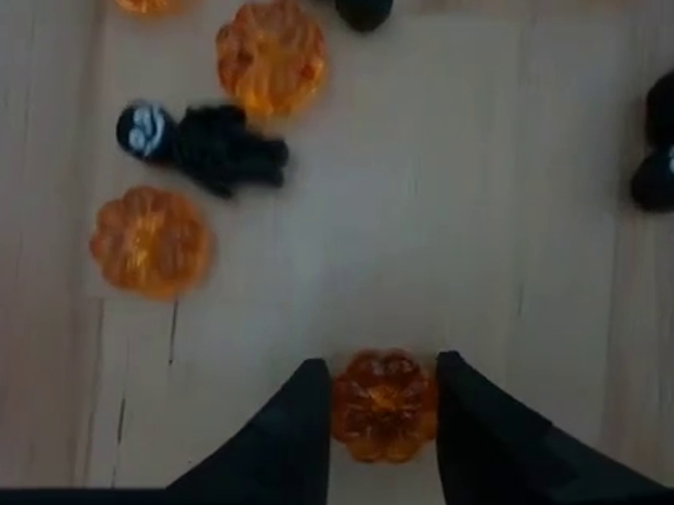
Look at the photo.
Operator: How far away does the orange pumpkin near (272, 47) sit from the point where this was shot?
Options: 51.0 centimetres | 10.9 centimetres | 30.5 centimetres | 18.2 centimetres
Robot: 10.9 centimetres
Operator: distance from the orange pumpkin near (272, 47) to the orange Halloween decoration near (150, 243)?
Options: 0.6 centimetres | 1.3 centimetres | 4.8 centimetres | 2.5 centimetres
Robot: 4.8 centimetres
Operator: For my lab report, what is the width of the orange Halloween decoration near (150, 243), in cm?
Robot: 2.4 centimetres
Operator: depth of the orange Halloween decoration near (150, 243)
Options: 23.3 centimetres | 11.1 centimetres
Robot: 11.1 centimetres
